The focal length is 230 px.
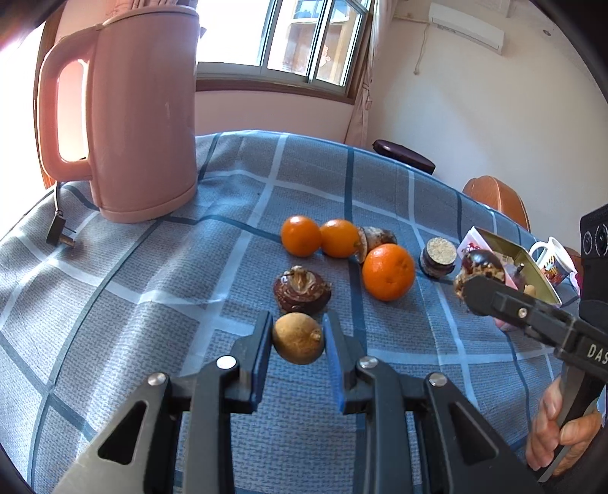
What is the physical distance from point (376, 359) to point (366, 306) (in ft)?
0.355

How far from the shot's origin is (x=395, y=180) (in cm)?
32.1

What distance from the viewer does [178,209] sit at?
0.233 m

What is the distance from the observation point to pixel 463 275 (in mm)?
117

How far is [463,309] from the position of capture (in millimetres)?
203

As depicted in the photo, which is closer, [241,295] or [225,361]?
[225,361]

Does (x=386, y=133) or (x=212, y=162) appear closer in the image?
(x=212, y=162)

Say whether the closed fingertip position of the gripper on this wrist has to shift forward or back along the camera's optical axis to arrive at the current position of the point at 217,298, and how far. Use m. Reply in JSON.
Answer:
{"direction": "forward", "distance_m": 0.024}

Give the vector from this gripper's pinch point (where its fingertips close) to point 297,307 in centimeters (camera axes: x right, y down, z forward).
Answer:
(0.1, -0.3, 2.4)

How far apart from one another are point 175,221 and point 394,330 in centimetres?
23.2

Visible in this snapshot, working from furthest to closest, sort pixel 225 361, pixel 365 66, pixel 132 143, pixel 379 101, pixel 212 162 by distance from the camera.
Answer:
pixel 379 101, pixel 365 66, pixel 212 162, pixel 132 143, pixel 225 361

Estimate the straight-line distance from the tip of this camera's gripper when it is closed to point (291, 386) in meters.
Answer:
0.041

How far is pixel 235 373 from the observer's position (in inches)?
2.95

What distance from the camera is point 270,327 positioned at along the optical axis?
10.9 centimetres

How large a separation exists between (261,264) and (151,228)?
0.405 ft

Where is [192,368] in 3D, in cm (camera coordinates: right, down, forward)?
(-6.1, 6.3, 11.6)

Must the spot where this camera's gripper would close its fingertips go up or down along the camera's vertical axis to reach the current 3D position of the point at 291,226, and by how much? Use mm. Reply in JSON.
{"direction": "up", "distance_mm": 64}

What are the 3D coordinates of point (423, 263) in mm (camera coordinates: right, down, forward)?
(140, 4, 231)

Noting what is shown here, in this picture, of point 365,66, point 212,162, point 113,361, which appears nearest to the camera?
point 113,361

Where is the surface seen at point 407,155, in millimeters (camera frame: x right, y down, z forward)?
(941, -898, 1686)

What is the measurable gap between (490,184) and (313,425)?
5.703ft

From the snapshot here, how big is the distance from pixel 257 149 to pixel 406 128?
2.391 metres

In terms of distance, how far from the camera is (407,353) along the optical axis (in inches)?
6.11

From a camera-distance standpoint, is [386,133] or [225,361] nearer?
[225,361]

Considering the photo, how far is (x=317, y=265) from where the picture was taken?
0.210 metres

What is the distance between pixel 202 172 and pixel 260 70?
3.915 ft

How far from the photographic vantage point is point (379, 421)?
5.2 cm
